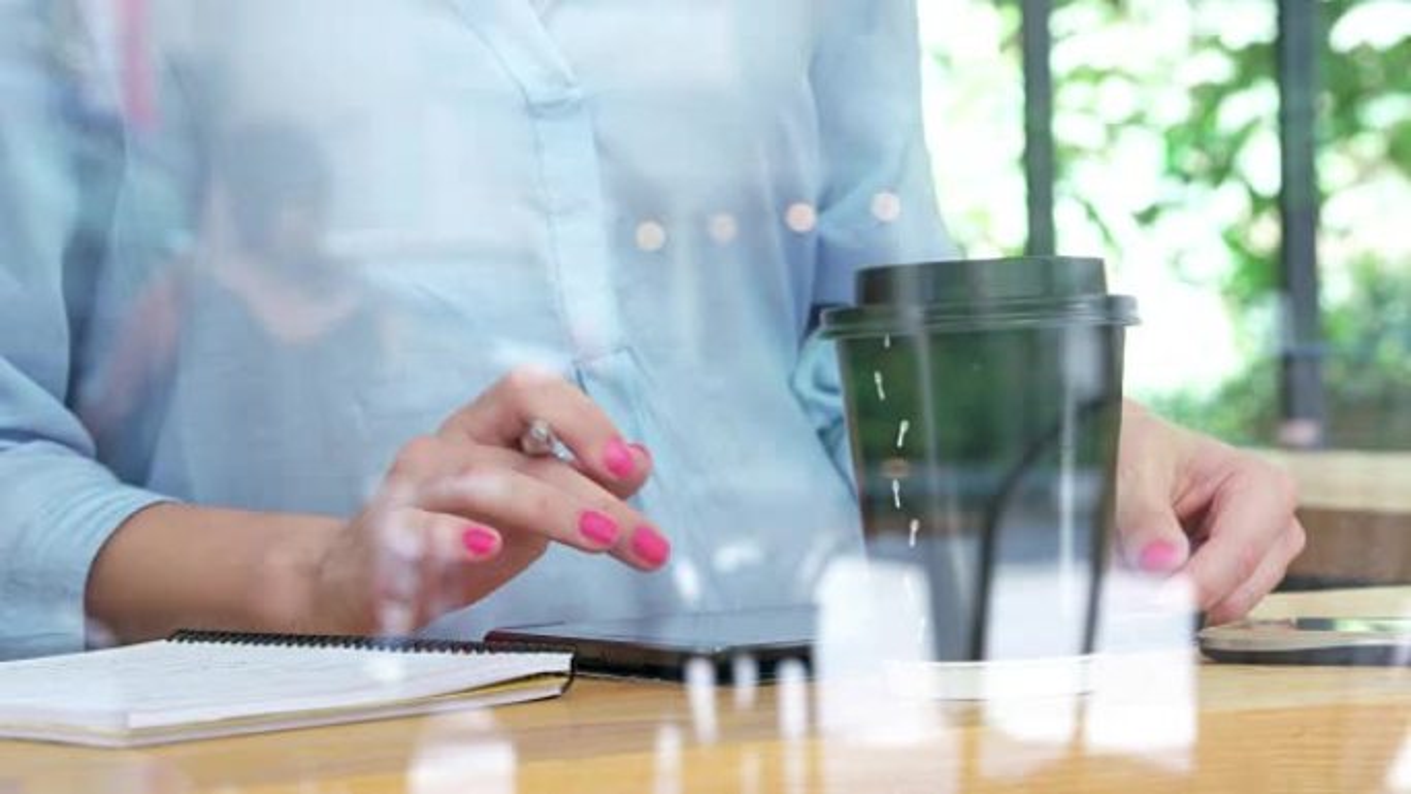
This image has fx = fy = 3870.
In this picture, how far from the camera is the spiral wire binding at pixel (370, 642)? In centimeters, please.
Around 123 cm.
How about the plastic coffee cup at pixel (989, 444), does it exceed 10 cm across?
No.
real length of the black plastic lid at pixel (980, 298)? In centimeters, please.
It's about 9 cm long.
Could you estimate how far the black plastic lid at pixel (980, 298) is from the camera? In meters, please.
It's roughly 1.13 m from the lens.
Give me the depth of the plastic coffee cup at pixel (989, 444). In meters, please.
1.14 m or so.
